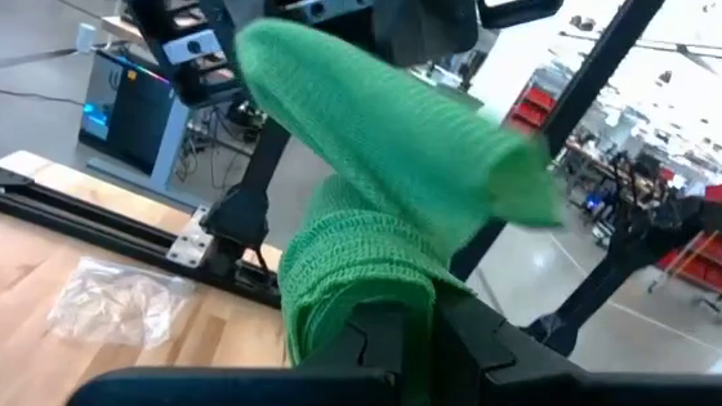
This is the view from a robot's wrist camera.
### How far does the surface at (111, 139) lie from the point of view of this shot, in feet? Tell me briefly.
7.8ft from the camera.

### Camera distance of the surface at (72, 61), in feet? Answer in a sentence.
I'd say 10.5ft.

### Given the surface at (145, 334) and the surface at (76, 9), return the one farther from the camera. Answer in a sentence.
The surface at (76, 9) is deeper.

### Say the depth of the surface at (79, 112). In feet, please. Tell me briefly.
Roughly 8.6ft.

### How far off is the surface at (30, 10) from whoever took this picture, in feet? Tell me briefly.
About 12.0ft.

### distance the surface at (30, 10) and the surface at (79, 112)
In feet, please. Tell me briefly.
Straight line: 6.1ft.

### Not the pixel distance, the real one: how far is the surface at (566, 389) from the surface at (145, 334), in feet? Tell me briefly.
2.0ft or so.

